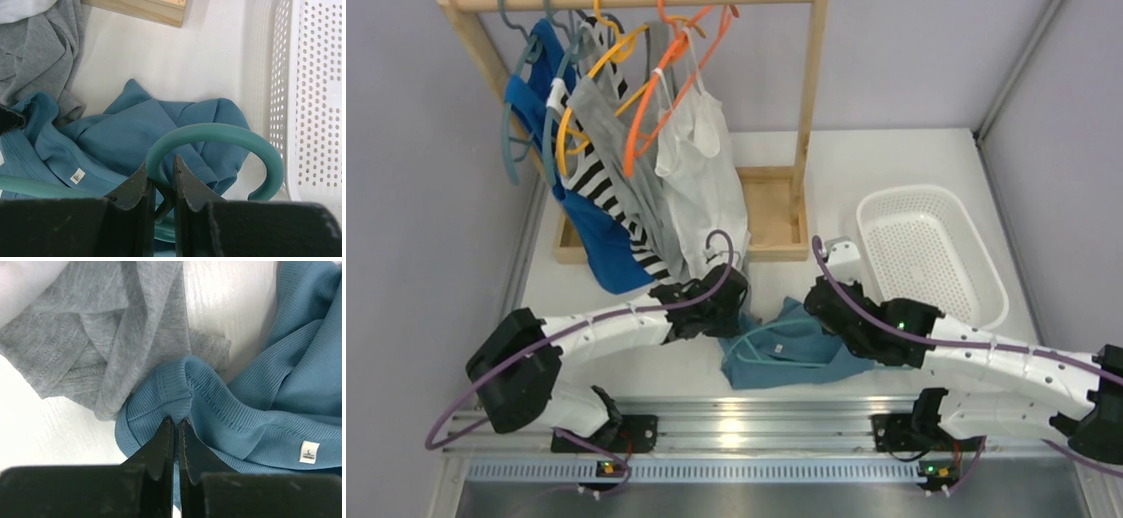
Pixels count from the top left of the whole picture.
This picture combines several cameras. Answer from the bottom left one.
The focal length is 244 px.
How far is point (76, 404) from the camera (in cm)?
17.0
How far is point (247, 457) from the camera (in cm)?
16.7
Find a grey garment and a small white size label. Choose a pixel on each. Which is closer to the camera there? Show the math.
Grey garment: pixel (116, 335), depth ≈ 13.7 cm
Small white size label: pixel (308, 453), depth ≈ 16.7 cm
Compare the depths: 13.7 < 16.7
Answer: grey garment
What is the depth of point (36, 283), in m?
0.076
